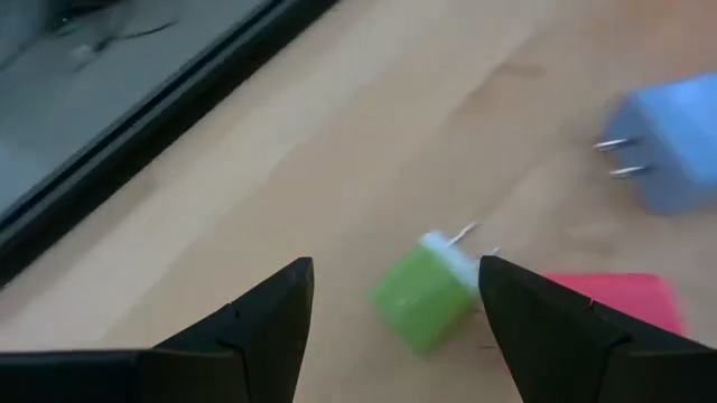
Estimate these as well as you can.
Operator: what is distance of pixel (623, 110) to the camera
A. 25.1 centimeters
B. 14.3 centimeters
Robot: B. 14.3 centimeters
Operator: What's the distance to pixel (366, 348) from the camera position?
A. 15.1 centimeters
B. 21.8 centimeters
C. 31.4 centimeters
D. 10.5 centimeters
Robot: A. 15.1 centimeters
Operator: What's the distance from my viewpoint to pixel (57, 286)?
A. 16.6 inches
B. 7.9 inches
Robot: B. 7.9 inches
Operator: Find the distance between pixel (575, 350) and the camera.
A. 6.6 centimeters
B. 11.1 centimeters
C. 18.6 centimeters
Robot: A. 6.6 centimeters
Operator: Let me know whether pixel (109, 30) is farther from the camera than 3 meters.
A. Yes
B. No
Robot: B. No
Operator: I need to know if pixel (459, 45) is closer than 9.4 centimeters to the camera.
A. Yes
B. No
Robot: B. No
